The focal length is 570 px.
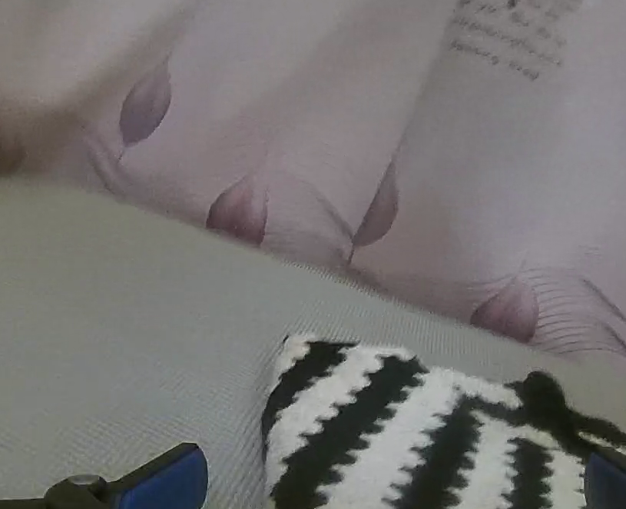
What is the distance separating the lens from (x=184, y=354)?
31.7 centimetres

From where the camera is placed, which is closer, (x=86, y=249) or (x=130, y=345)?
(x=130, y=345)

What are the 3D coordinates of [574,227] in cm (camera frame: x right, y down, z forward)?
(21.9, -2.6, 45.4)

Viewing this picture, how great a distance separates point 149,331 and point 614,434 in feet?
1.041

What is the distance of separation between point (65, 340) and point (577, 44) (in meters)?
0.419

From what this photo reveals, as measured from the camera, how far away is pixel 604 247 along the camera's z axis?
45.3 centimetres

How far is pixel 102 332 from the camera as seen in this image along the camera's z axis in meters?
0.314

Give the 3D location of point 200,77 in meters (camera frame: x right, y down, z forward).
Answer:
(-0.110, -0.168, 0.523)

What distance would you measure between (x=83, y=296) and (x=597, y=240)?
0.406m

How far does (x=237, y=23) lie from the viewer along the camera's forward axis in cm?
50.0

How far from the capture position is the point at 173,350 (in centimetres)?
31.6

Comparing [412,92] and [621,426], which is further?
[412,92]

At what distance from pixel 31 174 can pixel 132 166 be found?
124 mm

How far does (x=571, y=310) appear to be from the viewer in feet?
1.552

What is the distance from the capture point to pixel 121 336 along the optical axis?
315 mm

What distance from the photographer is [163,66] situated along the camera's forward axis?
530mm
